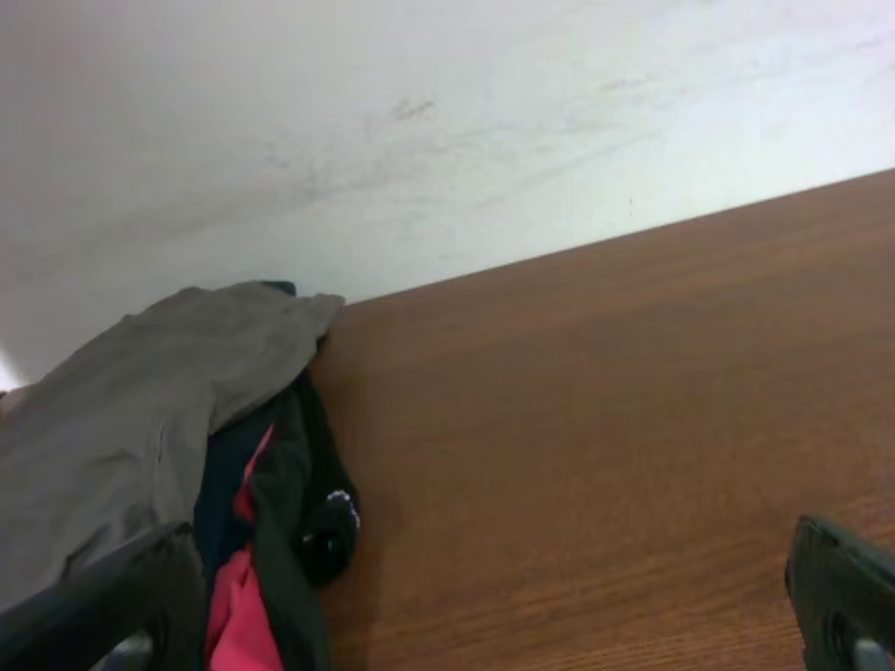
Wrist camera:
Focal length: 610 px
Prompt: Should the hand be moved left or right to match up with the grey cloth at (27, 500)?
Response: For the grey cloth at (27, 500), it's left.

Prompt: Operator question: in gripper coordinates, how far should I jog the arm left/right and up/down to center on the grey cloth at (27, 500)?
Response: You'd move 10 inches to the left and 6 inches down.

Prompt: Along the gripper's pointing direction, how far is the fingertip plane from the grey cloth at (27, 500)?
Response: It's 7 inches.

